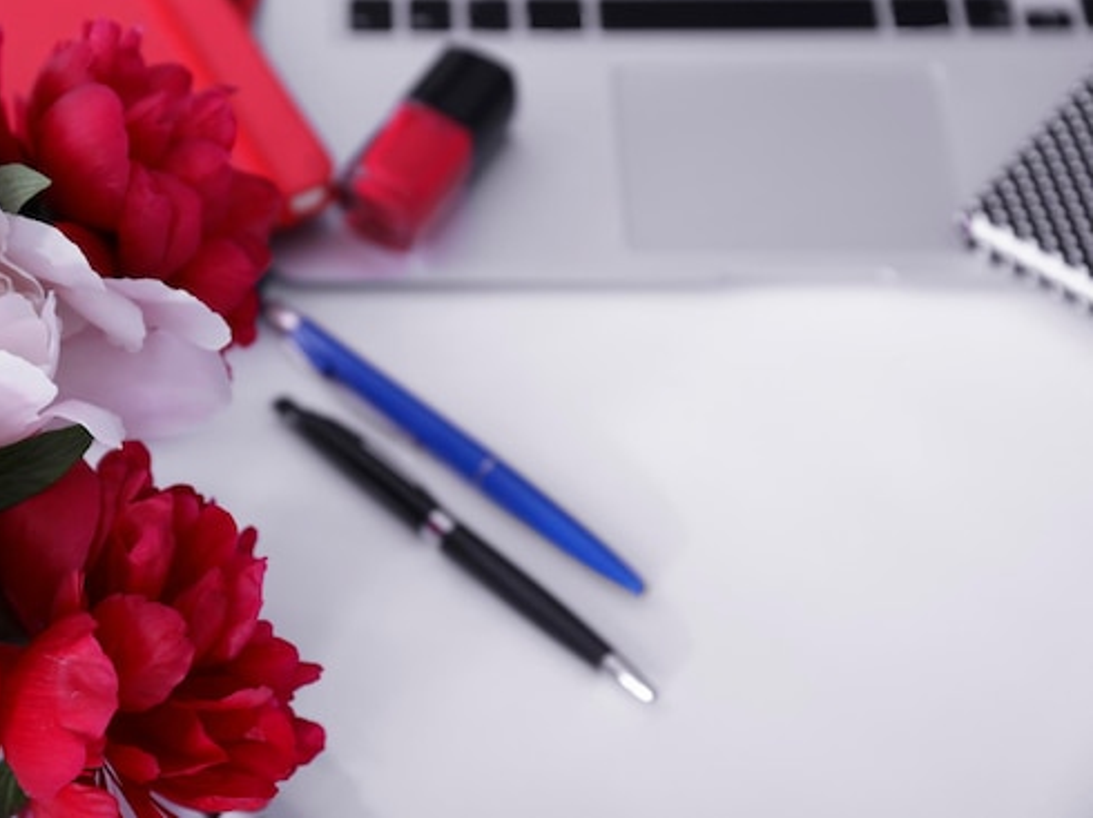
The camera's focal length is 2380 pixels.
Query: Which of the laptop key @ (737, 12) and the black pen @ (462, 542) is at the greater distance from the camera? Format: JSON
Result: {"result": "laptop key"}
Query: Which of the white peony flower @ (36, 333) and the blue pen @ (451, 444) is at the greater distance from the camera? Format: JSON
Result: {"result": "blue pen"}
Query: Estimate the camera's range to the nail polish bottle. In centimetres, please. A rough figure will do. Format: JSON
Result: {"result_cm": 71}
